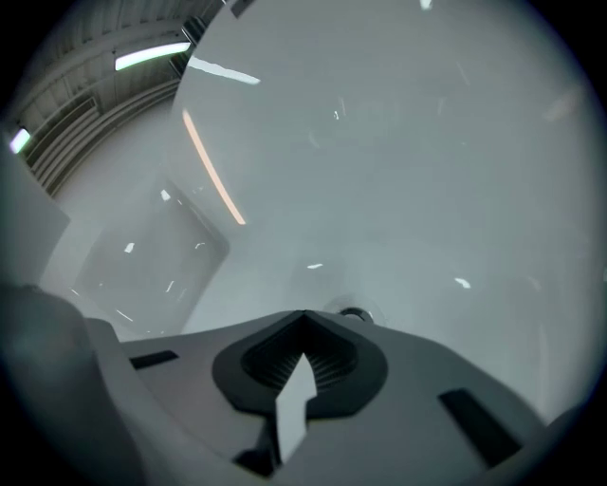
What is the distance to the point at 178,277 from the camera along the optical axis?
41.8 centimetres

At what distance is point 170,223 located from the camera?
1.350 ft

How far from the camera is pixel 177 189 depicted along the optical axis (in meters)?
0.421

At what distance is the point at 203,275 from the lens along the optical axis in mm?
465
